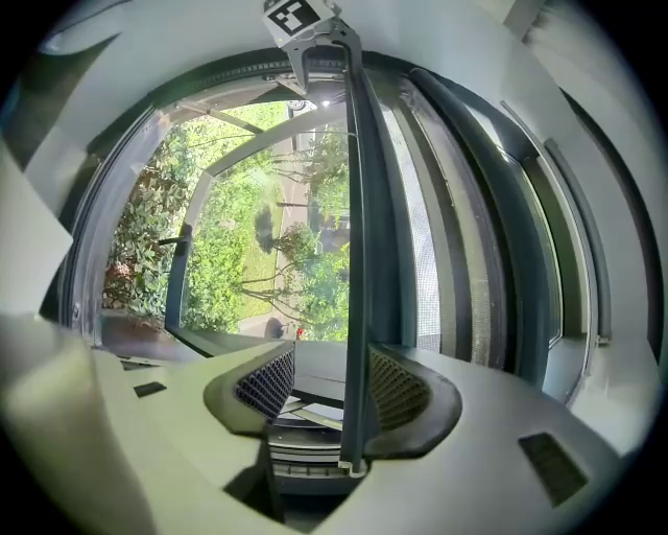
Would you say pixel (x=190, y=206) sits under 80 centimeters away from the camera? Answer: yes
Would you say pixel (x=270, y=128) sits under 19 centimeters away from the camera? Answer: no
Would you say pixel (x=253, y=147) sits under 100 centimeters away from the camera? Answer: yes
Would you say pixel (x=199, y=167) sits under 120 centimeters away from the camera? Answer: yes
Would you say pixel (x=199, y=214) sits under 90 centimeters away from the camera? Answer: yes
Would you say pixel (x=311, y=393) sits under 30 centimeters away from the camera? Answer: yes
